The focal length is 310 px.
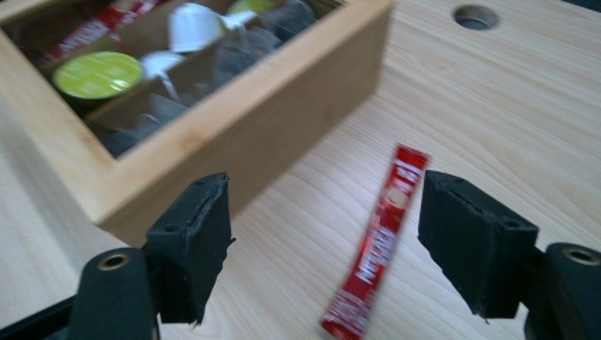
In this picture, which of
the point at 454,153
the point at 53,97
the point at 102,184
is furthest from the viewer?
the point at 454,153

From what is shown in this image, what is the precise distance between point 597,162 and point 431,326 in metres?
0.189

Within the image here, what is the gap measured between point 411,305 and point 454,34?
283 millimetres

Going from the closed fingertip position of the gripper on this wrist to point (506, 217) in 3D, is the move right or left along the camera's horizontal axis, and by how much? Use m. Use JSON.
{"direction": "right", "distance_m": 0.038}

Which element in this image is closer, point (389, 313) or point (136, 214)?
point (136, 214)

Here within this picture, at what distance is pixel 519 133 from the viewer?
254 millimetres

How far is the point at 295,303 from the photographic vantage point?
0.195m

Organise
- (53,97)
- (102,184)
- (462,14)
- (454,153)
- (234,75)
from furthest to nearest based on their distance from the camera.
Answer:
1. (462,14)
2. (454,153)
3. (234,75)
4. (53,97)
5. (102,184)

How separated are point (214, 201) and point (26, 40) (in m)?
0.283

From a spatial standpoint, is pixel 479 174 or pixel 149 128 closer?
pixel 149 128

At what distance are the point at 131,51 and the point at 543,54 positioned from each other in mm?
383

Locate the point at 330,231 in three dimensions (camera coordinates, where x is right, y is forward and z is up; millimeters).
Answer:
(22, 218, -43)

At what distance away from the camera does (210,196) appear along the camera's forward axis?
0.084 metres

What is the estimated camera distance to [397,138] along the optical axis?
0.846ft

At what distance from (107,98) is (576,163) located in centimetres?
34.8

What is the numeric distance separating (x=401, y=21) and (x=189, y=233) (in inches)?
14.02

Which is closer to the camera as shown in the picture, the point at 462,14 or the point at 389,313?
the point at 389,313

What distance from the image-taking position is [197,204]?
7.8 centimetres

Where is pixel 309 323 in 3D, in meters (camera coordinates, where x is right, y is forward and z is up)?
(0.006, 0.189, -0.094)

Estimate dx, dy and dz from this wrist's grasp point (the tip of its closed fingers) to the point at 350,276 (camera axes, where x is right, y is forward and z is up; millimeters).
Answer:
(23, 78, -57)

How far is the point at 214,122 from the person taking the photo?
0.532 feet

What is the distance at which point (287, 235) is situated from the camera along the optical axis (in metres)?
0.218

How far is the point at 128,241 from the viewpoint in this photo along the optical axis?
158mm

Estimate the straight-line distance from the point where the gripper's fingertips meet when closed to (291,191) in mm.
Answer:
125

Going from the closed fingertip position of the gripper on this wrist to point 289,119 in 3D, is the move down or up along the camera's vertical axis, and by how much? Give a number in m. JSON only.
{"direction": "up", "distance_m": 0.042}

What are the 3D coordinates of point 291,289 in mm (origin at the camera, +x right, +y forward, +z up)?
(-5, 199, -77)

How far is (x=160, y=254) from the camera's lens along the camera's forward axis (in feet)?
0.219
